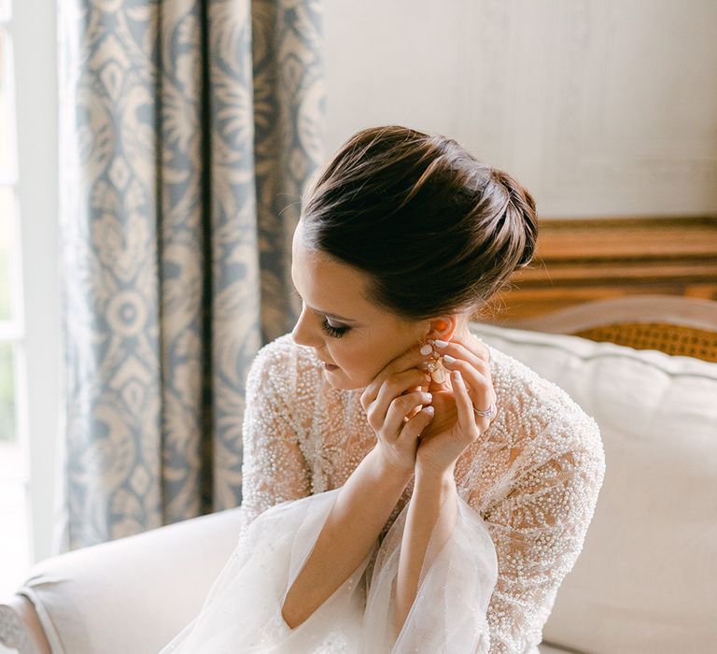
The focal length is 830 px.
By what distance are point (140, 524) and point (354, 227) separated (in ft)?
3.64

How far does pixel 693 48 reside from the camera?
2.21 meters

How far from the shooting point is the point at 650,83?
2201 mm

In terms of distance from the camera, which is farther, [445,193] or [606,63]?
[606,63]

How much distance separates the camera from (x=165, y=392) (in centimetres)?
178

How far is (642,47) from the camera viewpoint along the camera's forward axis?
2.17 metres

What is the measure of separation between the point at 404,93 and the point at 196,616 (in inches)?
51.3

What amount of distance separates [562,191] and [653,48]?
45 centimetres

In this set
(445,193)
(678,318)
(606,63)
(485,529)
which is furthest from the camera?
(606,63)

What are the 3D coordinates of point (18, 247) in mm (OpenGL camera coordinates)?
(-807, 189, -1958)

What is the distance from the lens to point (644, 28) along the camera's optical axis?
7.08 feet

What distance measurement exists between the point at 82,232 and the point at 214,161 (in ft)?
0.98

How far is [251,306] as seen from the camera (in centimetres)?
176

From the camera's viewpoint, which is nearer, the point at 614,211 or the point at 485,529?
the point at 485,529

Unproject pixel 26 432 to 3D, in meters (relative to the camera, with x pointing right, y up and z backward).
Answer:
(-0.83, -0.26, -2.07)

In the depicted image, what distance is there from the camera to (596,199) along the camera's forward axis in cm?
221

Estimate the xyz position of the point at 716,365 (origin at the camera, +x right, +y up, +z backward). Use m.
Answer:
(0.67, -0.07, -1.54)

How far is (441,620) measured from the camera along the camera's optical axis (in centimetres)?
109

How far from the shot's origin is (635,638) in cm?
140

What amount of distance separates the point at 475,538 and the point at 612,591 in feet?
1.38

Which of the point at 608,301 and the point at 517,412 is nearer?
the point at 517,412

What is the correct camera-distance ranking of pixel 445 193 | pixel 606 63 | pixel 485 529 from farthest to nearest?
pixel 606 63 → pixel 485 529 → pixel 445 193

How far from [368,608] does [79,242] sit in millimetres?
938
